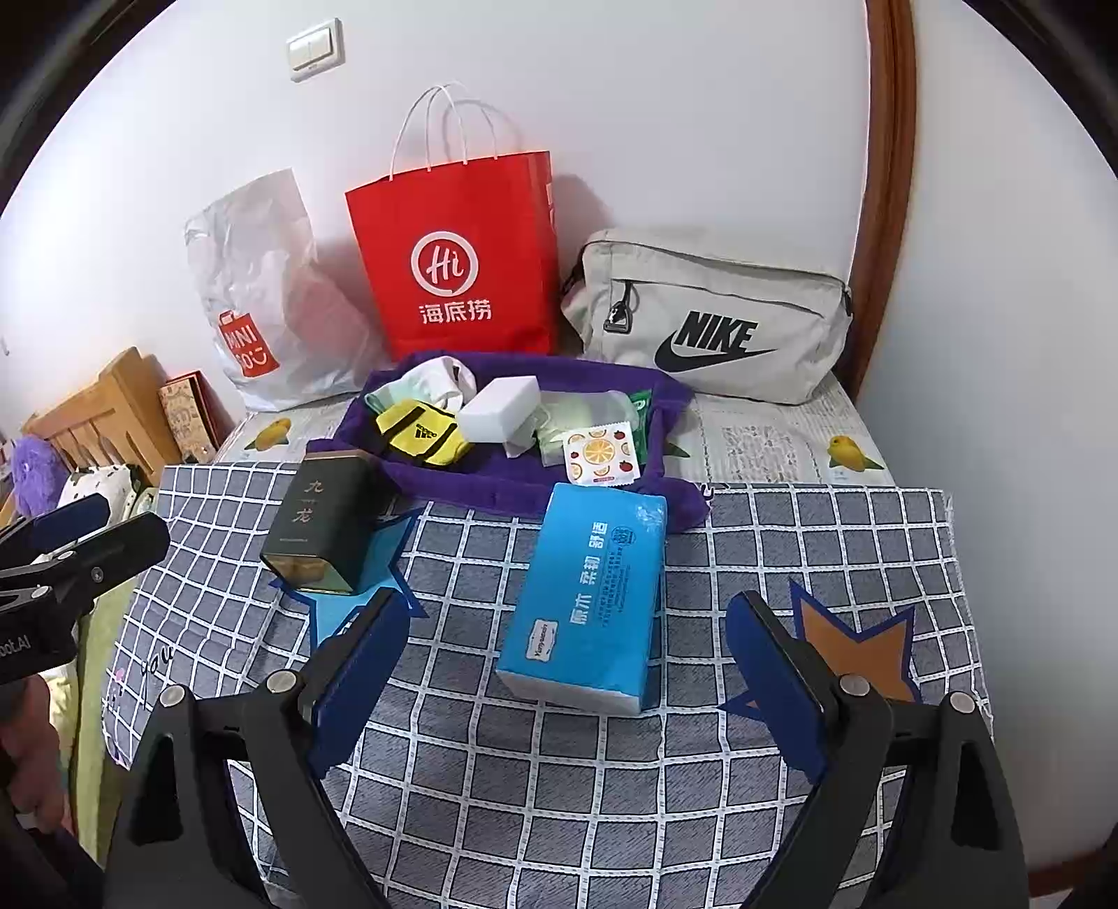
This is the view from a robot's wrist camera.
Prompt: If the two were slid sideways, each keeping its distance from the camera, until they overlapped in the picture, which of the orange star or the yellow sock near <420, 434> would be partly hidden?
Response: the yellow sock

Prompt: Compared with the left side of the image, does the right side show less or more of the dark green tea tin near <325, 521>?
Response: less

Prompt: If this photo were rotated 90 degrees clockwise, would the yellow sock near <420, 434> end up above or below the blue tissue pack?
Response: above

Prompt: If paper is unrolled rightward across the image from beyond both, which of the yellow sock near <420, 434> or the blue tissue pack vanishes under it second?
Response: the blue tissue pack

